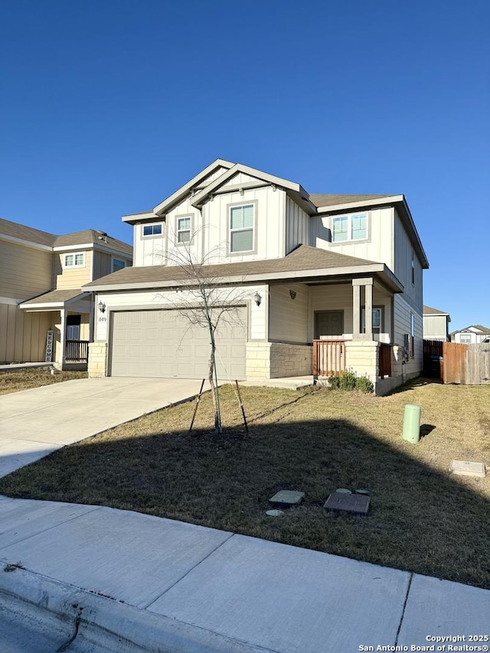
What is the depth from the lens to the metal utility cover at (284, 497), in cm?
512.1
